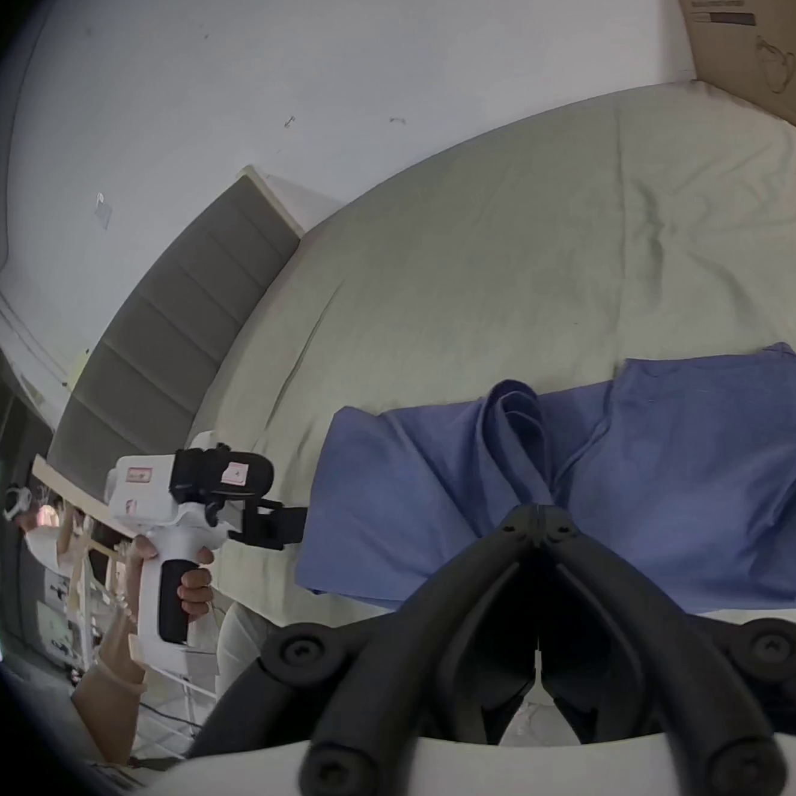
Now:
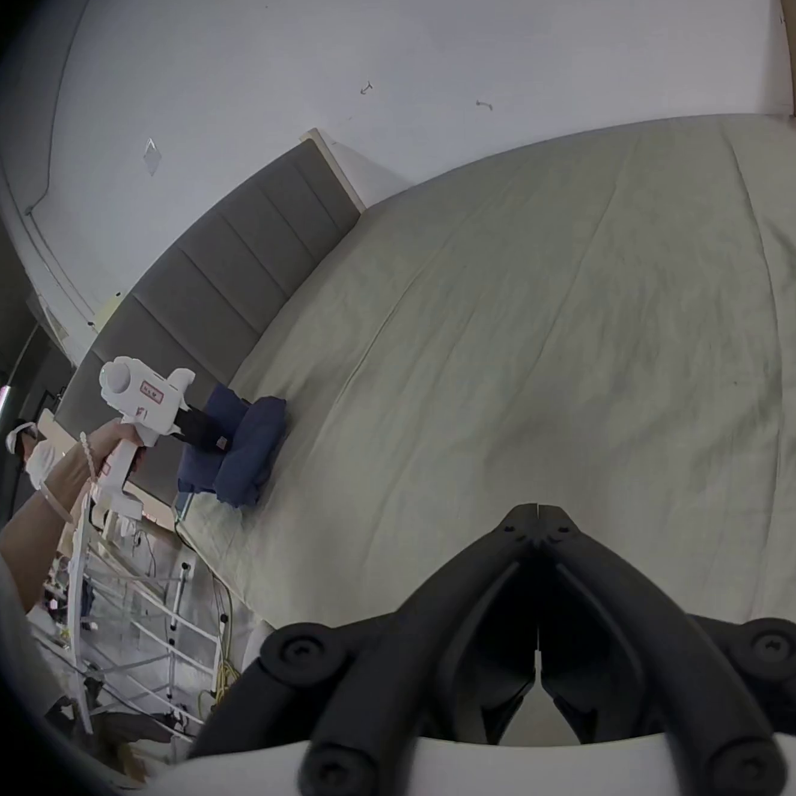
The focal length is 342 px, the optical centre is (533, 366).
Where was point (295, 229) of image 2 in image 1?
[240, 262]
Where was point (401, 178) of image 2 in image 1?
[333, 200]
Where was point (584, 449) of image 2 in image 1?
[446, 400]
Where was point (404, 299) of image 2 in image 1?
[328, 309]
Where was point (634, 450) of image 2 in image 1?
[483, 395]
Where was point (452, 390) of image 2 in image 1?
[357, 374]
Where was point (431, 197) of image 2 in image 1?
[357, 214]
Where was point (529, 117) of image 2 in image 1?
[440, 124]
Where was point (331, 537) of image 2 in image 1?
hidden
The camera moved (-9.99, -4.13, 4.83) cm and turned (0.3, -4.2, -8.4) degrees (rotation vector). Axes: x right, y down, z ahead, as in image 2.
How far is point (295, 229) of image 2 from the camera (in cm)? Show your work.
Same point in image 1: (240, 262)
Lens distortion: too large to triangulate
Depth by eye ≈ 80.6 cm
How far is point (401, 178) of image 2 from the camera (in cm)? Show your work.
Same point in image 1: (333, 200)
Lens distortion: too large to triangulate
Depth by eye ≈ 102.0 cm
